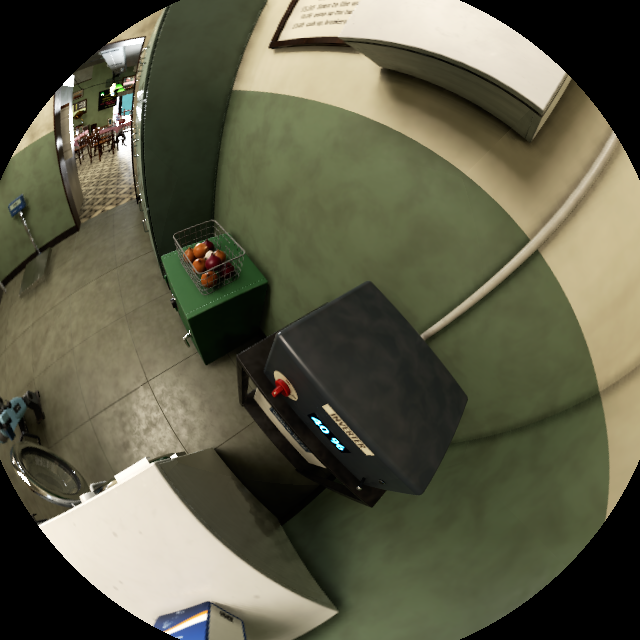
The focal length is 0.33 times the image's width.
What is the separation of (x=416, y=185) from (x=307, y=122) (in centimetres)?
37.8

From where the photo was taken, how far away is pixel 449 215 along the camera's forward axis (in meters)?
0.330

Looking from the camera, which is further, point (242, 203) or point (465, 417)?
point (242, 203)

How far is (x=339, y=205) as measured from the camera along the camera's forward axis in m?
0.505

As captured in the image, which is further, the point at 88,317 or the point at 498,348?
the point at 88,317

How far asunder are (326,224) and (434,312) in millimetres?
381

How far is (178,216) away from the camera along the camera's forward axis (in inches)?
35.74

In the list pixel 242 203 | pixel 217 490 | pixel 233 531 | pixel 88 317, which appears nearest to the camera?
pixel 233 531

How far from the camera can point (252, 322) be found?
3.758 feet

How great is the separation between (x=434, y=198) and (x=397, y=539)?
2.799 ft

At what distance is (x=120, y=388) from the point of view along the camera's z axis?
821mm

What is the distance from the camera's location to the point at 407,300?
1.633ft

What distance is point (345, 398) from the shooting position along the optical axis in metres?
0.309

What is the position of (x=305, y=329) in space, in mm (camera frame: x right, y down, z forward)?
(-24, 16, 351)

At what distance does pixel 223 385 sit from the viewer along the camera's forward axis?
1.116 meters

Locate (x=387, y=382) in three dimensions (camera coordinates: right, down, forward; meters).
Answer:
(0.120, 0.111, 0.350)

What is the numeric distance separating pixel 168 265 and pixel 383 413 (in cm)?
101.9

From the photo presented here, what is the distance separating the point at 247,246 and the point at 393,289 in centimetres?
75.6

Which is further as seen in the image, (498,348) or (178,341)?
(178,341)

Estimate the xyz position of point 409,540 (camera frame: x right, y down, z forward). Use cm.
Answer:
(23.5, 58.0, 29.4)

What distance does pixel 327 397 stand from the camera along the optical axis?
305mm

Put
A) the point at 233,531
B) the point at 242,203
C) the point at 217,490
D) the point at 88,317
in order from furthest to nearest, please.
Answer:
1. the point at 88,317
2. the point at 242,203
3. the point at 217,490
4. the point at 233,531

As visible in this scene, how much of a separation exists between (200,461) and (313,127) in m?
1.091
